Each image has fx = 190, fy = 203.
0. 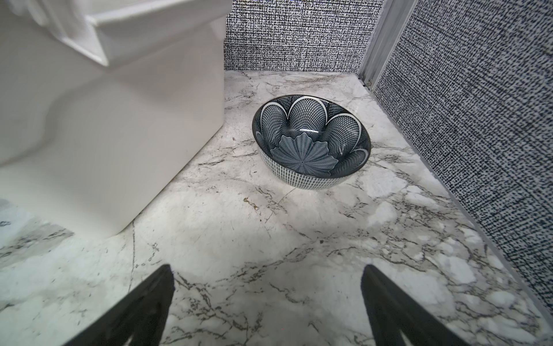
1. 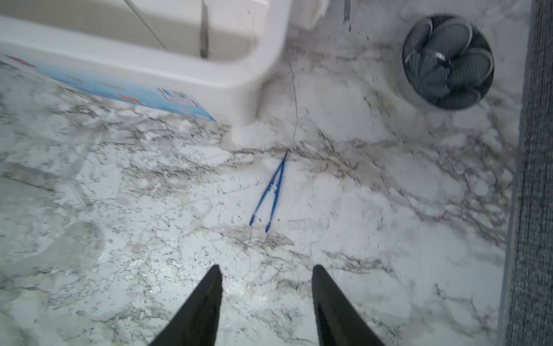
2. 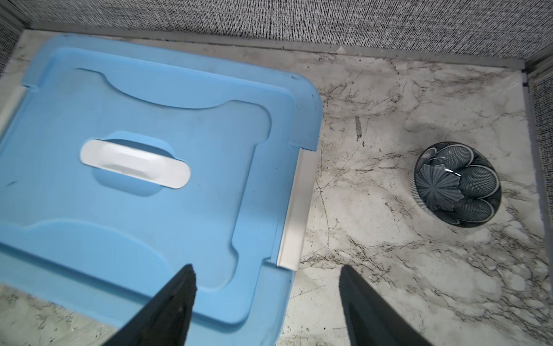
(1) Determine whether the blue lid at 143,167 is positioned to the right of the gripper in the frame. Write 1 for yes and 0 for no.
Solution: 0
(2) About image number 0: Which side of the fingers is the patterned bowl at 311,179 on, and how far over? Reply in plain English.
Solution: Roughly 3.6 centimetres to the right for the patterned bowl at 311,179.
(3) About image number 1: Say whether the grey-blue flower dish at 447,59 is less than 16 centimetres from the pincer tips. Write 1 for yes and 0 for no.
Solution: 0
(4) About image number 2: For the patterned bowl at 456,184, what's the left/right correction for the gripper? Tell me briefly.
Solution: About 30.3 centimetres to the right.
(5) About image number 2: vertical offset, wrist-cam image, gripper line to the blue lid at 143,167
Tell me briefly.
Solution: 0.5 centimetres up in the wrist view.
